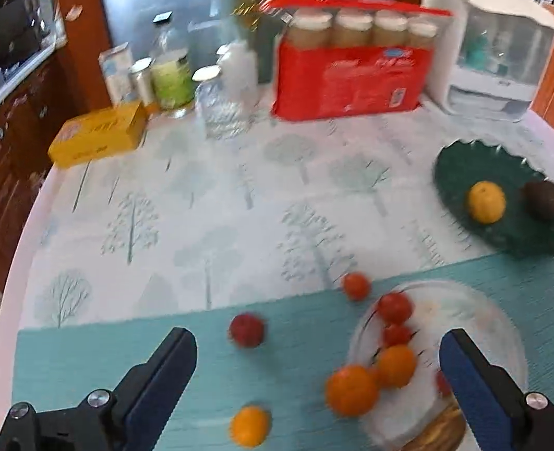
The camera sees pixel (125, 392) at a depth of 73mm.
Comparing pixel (404, 361) and pixel (141, 243), the smaller distance from the camera belongs to pixel (404, 361).
Pixel (502, 9) appears at a camera distance of 362mm.
Measured from the camera, pixel (290, 442) is 231mm away.
Pixel (518, 86) appears at a camera distance of 469mm.
The distance between the lens and pixel (230, 171) is 457mm.
Pixel (230, 171) and pixel (125, 392) sit about 404mm from each other.
In the real scene, pixel (141, 243) and pixel (290, 442) are separated by 285mm, point to point.
